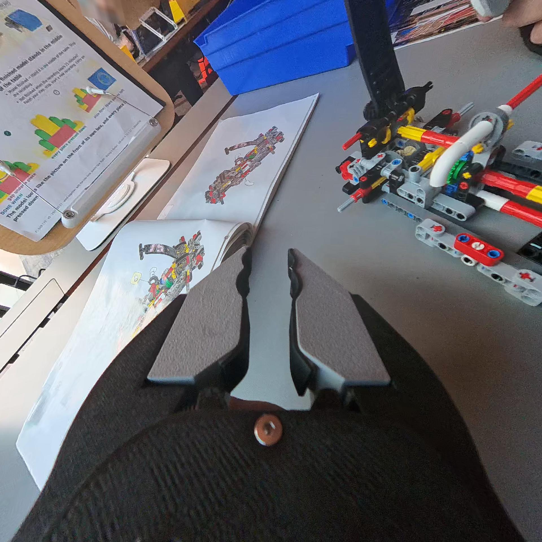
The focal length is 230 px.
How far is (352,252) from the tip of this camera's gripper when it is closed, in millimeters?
73

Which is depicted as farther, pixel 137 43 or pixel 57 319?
pixel 137 43

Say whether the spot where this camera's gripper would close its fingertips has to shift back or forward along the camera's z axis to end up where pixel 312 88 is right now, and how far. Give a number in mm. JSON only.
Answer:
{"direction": "forward", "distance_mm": 197}

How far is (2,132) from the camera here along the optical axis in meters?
0.290

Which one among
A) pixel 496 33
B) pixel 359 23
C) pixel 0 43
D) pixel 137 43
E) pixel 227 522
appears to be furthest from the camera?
pixel 137 43

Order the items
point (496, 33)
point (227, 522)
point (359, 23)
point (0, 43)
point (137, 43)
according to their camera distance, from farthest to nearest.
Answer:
point (137, 43) → point (0, 43) → point (496, 33) → point (359, 23) → point (227, 522)

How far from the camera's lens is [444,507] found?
40 millimetres

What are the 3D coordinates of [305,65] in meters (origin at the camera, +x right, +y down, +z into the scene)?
(0.055, -0.326, 0.360)

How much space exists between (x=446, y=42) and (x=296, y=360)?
0.399 m

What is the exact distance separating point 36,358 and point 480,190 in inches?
20.26

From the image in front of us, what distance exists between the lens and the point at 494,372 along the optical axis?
0.378ft

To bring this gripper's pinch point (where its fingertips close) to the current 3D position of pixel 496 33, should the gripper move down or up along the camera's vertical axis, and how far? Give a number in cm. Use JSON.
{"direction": "up", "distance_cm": 22.9}

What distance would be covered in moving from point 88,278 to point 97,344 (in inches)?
6.54

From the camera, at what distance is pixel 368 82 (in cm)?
15.6

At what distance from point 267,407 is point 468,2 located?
507 millimetres

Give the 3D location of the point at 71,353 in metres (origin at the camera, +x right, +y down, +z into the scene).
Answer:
(-0.228, 0.095, 0.260)

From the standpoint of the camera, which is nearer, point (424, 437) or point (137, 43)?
point (424, 437)

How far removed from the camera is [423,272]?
0.153m

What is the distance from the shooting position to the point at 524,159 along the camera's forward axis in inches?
5.91

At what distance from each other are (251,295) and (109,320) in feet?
0.568

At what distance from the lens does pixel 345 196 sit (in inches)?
8.50

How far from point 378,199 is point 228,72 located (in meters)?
0.438

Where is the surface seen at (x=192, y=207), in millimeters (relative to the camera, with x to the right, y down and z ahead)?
(-110, -89, 317)

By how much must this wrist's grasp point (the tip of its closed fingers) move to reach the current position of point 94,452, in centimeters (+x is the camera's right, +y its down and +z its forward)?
(-3.8, 5.4, -10.3)

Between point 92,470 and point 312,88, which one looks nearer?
point 92,470

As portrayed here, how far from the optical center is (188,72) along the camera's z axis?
176.9 centimetres

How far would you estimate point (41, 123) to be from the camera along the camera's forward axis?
0.308m
